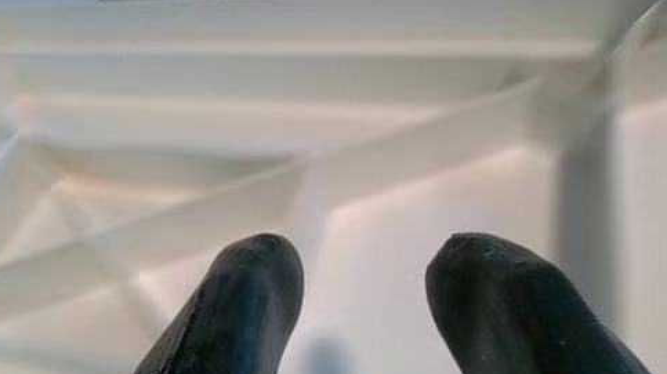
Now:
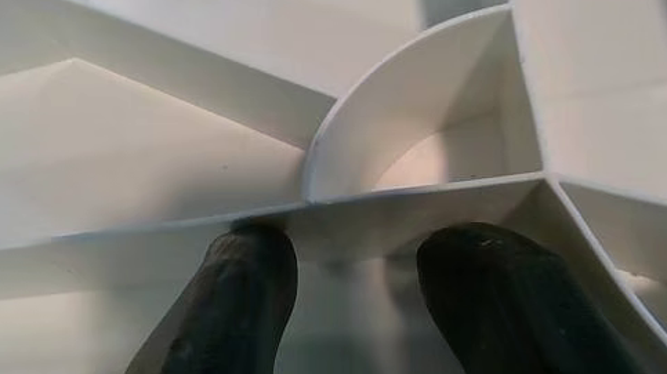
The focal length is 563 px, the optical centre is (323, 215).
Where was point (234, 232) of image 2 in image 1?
on the gripper
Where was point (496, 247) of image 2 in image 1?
on the gripper
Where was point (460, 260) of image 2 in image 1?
on the gripper
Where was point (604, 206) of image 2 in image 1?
out of view
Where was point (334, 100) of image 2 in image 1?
out of view
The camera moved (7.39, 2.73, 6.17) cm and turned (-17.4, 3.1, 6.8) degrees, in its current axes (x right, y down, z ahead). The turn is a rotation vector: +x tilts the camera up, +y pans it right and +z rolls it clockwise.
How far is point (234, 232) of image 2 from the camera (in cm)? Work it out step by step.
In image 1: it moves with the camera, so can't triangulate
Depth ≈ 9.4 cm
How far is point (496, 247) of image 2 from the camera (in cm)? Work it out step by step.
In image 1: it moves with the camera, so can't triangulate
Depth ≈ 7.7 cm
